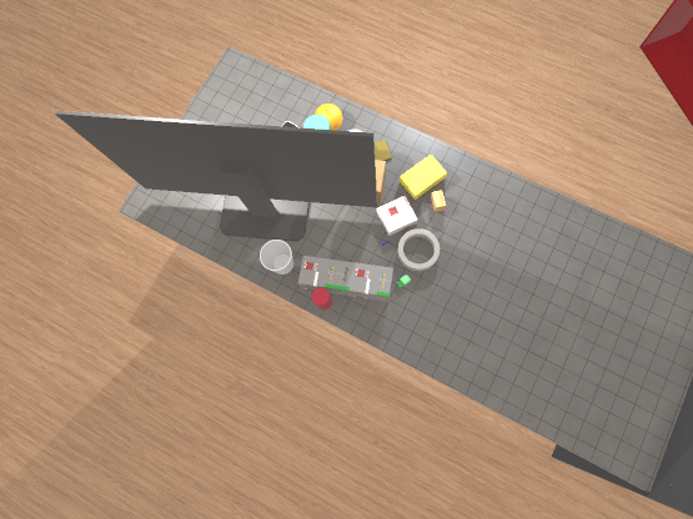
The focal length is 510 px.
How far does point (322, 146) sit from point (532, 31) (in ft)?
5.42

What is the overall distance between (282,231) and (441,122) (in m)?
1.07

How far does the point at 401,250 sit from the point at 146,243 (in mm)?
1216

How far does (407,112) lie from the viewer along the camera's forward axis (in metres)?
2.08

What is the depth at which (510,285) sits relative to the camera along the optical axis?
121.3 cm

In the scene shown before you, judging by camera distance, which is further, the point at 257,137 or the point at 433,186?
the point at 433,186

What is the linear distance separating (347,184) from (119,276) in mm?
1294

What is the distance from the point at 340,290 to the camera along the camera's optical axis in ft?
3.85

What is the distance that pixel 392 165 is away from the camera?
4.303 feet

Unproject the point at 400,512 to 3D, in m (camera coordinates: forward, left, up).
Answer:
(1.719, -0.182, -0.851)

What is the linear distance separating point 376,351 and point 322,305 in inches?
29.43

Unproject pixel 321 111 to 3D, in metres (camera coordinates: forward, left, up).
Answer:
(1.291, 0.063, 0.377)

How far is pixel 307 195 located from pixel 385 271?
0.25 metres

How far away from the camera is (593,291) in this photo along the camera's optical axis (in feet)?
3.92

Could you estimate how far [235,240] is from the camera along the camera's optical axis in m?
1.29

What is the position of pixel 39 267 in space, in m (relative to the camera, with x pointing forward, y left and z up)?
(2.035, 1.208, -0.031)

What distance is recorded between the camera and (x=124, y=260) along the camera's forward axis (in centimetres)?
201.5

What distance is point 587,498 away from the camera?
168.4 centimetres

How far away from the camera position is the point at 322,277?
3.860 ft
